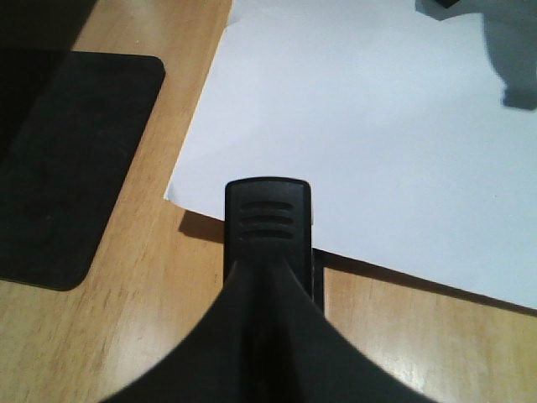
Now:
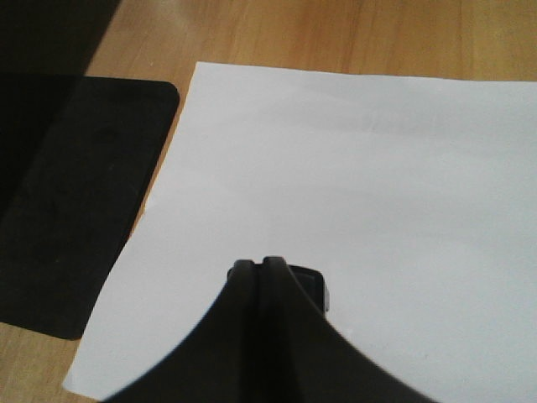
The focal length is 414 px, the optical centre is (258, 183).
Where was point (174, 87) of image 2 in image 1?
[161, 61]
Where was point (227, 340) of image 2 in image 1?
on the gripper
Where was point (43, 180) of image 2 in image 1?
[31, 145]
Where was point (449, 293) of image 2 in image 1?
[417, 230]
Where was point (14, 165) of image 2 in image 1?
[1, 133]
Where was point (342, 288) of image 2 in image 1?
[323, 231]
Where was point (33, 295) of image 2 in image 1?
[23, 251]
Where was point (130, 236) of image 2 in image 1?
[120, 195]
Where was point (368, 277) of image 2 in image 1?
[346, 221]
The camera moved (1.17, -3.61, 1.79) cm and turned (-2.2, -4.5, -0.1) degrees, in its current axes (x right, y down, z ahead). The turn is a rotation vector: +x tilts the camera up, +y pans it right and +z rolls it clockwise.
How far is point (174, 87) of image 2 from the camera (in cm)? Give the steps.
In image 1: (161, 61)
Lens distortion: small
With the camera's turn undone = (161, 61) rotated by (2.2, 4.5, 0.1) degrees = (194, 45)
Disparity in y = 45 - 87 = -42 px
Pixels from centre = 45 - 183 = -138 px
Depth = (focal length * move down - pixels from centre * move ahead) / disparity = (414 * (-3.61) - (-138) * 1.79) / (-42) = (-1494.54 - (-247.02)) / (-42) = -1247.52 / (-42) = 29.7 cm
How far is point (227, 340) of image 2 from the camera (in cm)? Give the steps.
In image 1: it moves with the camera, so can't triangulate
Depth by eye ≈ 7.6 cm
